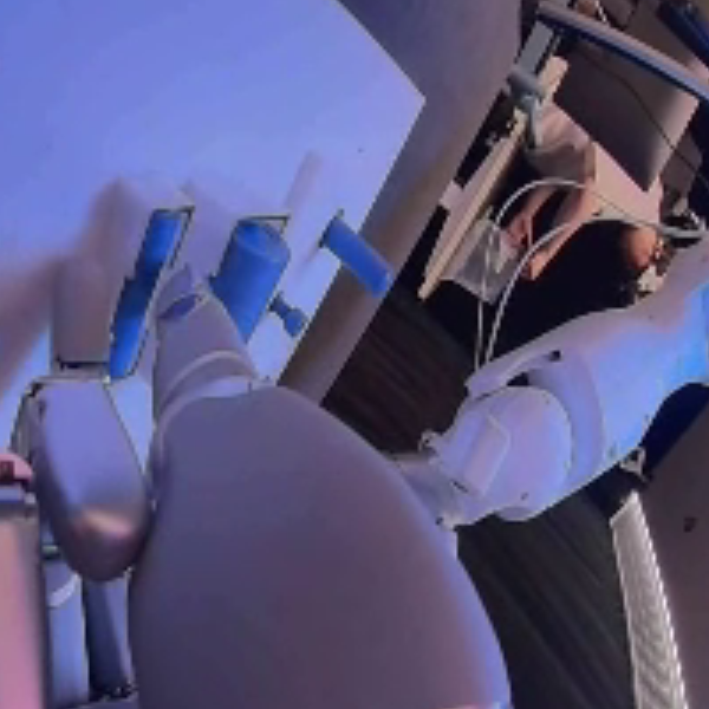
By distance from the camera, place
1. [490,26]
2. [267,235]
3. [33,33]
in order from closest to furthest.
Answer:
[33,33] < [267,235] < [490,26]

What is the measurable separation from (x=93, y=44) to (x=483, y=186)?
1691mm

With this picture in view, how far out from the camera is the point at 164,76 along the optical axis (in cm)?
10.8

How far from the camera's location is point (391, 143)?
1.067ft

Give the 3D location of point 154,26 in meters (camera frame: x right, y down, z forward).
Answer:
(-0.041, -0.063, 0.097)

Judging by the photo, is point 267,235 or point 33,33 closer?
point 33,33

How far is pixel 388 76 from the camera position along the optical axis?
258 mm

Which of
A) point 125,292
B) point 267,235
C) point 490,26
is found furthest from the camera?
point 490,26

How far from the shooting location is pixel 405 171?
42.4 centimetres

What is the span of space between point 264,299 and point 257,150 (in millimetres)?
46

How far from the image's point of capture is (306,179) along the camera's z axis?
0.733 feet

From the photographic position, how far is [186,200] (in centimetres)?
12.8

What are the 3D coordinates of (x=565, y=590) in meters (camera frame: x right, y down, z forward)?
(0.998, 0.786, 2.043)

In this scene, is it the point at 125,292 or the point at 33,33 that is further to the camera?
the point at 125,292

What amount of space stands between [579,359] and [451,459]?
0.136 m

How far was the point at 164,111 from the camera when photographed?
0.377 feet

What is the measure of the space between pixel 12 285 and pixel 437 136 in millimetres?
435

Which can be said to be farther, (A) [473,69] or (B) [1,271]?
(A) [473,69]

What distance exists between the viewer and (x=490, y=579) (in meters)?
1.654

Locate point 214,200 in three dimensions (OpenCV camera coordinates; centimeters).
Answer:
(-4.1, -3.9, 14.2)

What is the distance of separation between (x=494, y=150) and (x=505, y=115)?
0.113 metres

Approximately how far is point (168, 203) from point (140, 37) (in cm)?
3.7

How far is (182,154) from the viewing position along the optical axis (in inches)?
5.17
